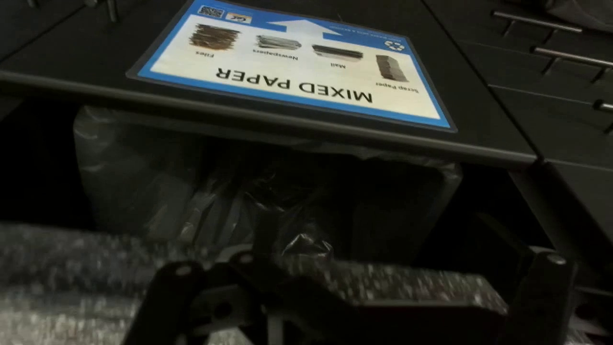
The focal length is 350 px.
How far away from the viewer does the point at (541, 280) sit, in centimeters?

9.7cm

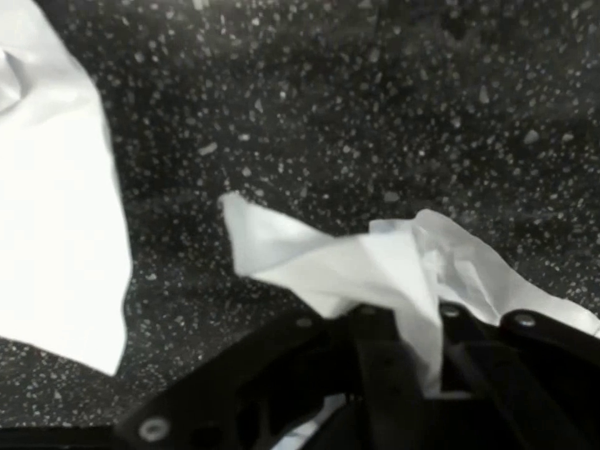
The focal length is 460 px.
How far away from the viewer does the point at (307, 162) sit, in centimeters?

15.6cm

